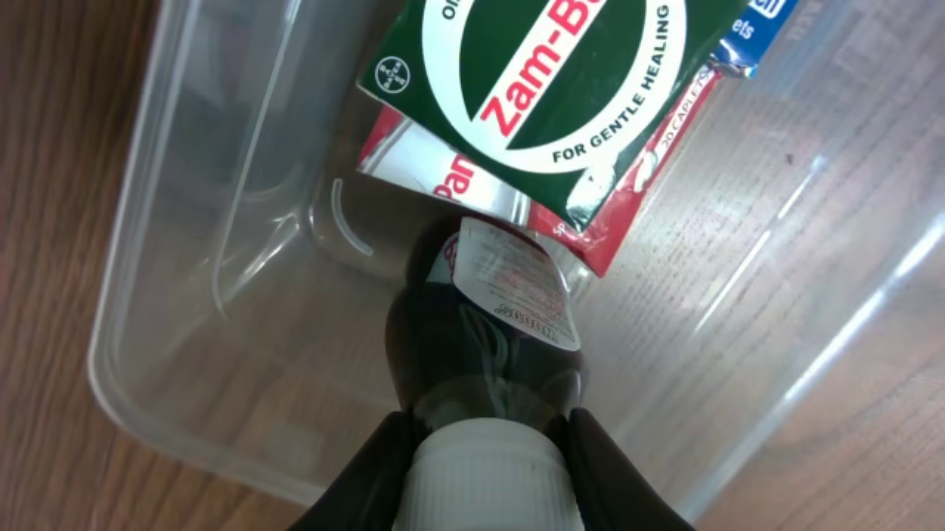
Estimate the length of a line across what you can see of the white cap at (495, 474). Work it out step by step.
True size ≈ 2.6 cm
Edge pixels: (408, 474), (569, 474)
Size in pixels = 569 - 408 = 161 px
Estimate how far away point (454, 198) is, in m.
0.14
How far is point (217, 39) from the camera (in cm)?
16.1
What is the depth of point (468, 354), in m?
0.09
